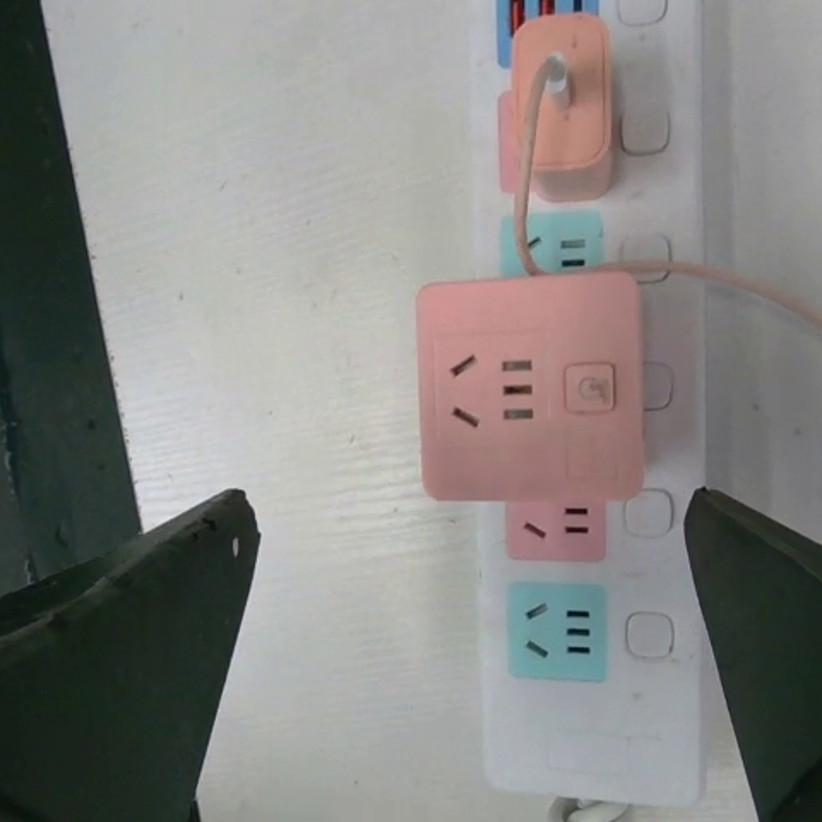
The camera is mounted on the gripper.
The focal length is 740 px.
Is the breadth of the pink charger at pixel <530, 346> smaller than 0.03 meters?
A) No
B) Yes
A)
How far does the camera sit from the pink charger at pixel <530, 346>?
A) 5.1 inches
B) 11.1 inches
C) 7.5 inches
C)
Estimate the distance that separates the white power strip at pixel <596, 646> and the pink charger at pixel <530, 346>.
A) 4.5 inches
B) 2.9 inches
A)
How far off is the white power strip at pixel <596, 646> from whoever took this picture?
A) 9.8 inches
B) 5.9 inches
A)
